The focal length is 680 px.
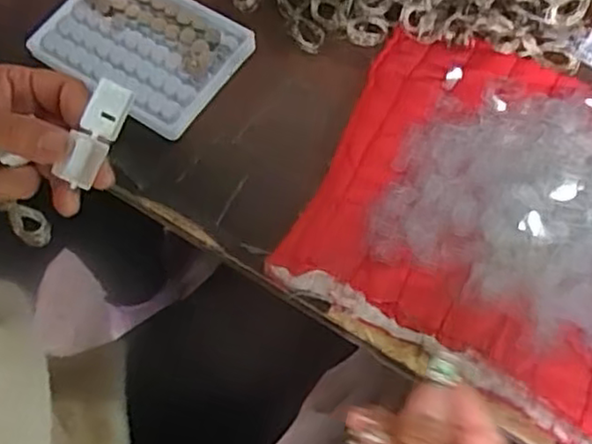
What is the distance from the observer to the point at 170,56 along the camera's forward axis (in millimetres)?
458

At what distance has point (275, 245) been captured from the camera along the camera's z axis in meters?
0.42

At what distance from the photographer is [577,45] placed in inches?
18.47

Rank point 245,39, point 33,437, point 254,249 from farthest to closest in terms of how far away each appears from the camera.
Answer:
point 245,39 > point 254,249 > point 33,437

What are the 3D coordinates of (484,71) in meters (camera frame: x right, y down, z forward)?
(0.126, -0.100, 0.462)

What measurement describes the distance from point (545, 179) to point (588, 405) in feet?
0.42

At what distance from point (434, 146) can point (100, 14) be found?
246mm

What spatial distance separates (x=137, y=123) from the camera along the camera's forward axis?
1.460ft

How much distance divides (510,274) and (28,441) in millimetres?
270

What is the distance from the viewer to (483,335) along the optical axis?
0.39m

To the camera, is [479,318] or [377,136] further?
[377,136]

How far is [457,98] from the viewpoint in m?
0.46

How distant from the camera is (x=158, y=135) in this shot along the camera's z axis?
0.44 m

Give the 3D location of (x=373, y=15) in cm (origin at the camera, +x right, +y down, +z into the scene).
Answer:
(5.3, -14.1, 46.7)

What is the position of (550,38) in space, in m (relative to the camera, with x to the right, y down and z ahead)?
(0.169, -0.123, 0.464)

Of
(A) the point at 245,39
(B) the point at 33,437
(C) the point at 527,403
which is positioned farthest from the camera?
(A) the point at 245,39

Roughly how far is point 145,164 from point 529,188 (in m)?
0.24

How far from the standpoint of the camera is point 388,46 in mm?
467

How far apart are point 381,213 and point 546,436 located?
5.98 inches

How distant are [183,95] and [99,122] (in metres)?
0.11

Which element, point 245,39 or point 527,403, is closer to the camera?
point 527,403

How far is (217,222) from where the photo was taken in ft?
1.39

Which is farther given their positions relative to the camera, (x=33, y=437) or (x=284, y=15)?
(x=284, y=15)
